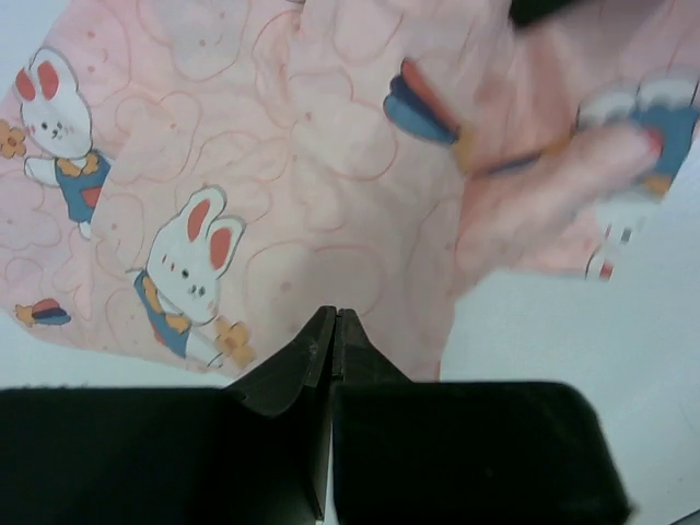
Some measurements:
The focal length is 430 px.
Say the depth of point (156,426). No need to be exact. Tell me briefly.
Point (156,426) is at a depth of 3 centimetres.
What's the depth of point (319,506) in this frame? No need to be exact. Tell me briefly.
The distance from the camera to point (319,506) is 9 centimetres.
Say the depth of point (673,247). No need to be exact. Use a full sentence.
As far as I can tell, point (673,247) is 23 centimetres from the camera.
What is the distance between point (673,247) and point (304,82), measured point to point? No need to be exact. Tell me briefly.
As the crow flies, point (673,247) to point (304,82) is 22 centimetres.
